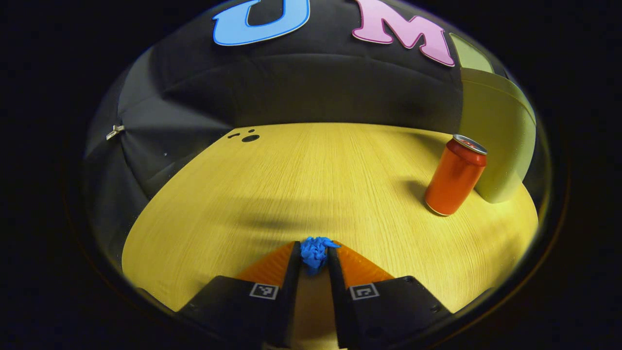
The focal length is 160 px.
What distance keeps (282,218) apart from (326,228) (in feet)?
0.18

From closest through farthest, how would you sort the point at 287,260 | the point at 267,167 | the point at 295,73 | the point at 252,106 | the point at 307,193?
1. the point at 287,260
2. the point at 307,193
3. the point at 267,167
4. the point at 295,73
5. the point at 252,106

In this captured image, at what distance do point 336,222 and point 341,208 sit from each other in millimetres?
27

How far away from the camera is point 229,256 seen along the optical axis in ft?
0.45

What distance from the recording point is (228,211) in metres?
0.19

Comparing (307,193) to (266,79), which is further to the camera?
(266,79)

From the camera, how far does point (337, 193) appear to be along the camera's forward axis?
22.0cm

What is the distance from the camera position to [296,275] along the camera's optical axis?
85 millimetres

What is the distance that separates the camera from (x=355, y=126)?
17.73 inches

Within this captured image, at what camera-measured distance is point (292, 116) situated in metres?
0.45

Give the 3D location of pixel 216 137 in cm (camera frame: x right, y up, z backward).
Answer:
(-35.0, 17.3, -47.7)

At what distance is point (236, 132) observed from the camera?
46.7 cm

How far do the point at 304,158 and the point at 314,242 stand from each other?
8.12 inches

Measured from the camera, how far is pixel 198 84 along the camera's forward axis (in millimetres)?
302

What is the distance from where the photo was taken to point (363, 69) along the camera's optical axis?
301 millimetres

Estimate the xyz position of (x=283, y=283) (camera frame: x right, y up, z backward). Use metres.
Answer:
(-0.016, -0.066, -0.068)

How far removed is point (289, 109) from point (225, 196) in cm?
35.0

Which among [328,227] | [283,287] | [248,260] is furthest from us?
[328,227]

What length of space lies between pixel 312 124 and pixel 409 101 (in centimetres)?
33.5

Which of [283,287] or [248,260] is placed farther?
[248,260]

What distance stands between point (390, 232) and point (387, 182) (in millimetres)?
106

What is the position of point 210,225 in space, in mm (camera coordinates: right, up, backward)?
(-138, -72, -170)

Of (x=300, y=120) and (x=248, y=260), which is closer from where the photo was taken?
(x=248, y=260)
